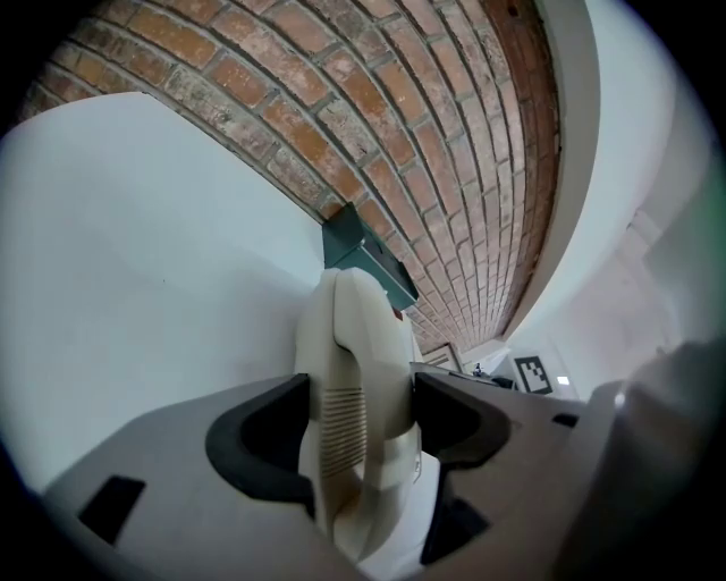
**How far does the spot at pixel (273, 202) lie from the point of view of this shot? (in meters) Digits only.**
0.243

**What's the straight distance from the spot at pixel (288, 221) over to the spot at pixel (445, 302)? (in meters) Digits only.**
0.775

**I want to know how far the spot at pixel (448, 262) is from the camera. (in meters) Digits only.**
0.558

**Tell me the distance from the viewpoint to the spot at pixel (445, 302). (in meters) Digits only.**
0.798

